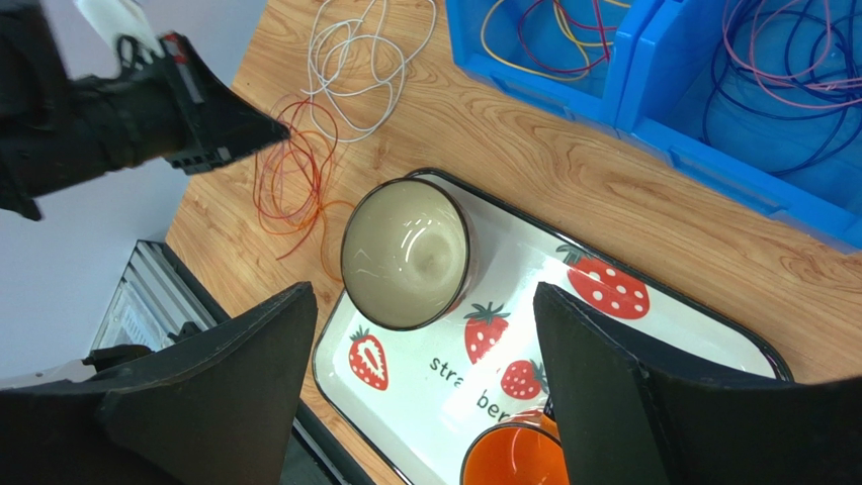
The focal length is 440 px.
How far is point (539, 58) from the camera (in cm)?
39.3
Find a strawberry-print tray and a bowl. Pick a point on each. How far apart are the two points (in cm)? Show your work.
Strawberry-print tray: pixel (426, 384), depth ≈ 41.3 cm
Bowl: pixel (408, 245), depth ≈ 42.0 cm
Offset across the image ≈ 13.4 cm
Depth offset = 42.0 - 41.3 = 0.7 cm
Distance = sqrt(offset across the image^2 + depth offset^2) = sqrt(13.4^2 + 0.7^2) = 13.4 cm
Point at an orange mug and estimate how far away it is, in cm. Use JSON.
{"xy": [513, 457], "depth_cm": 35.1}
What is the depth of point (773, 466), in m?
0.050
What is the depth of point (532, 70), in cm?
36.6
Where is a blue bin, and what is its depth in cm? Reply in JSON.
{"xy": [809, 197], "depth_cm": 24.3}
